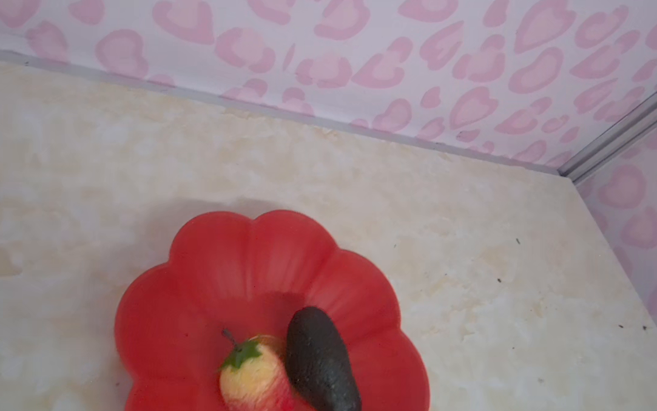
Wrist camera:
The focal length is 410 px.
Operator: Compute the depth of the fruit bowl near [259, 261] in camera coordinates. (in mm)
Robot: Looks like 375 millimeters.
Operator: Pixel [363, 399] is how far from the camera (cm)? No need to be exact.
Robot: 35 centimeters from the camera.
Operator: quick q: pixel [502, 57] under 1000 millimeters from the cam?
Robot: Yes.
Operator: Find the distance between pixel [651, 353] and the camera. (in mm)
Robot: It's roughly 613 millimeters from the lens.
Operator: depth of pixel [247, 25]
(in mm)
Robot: 475 millimeters or so.
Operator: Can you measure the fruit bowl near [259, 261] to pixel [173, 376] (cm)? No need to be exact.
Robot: Around 12 centimeters.
